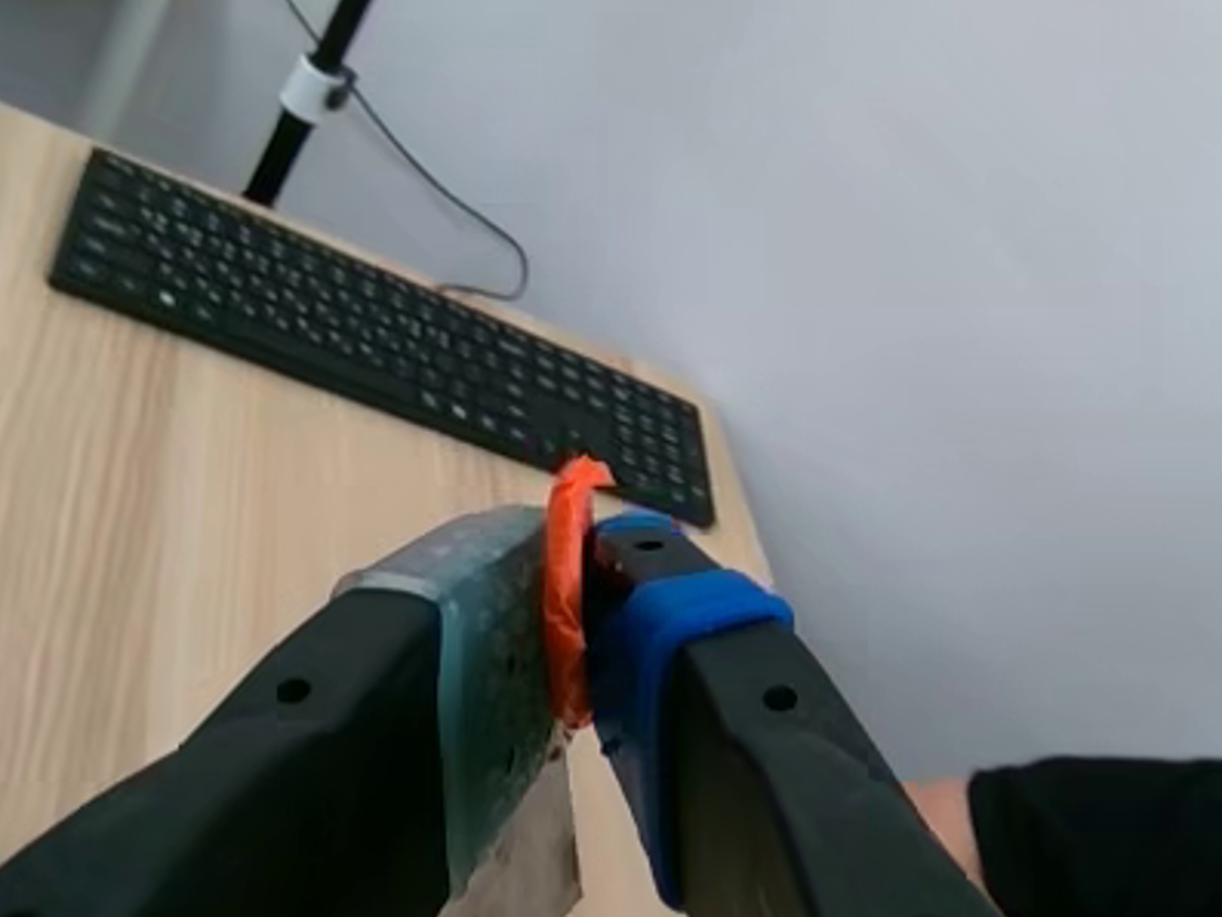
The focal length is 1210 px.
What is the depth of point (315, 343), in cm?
67.0
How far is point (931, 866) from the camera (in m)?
0.071
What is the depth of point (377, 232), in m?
0.982
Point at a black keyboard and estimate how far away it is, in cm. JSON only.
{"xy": [155, 250], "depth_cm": 64.0}
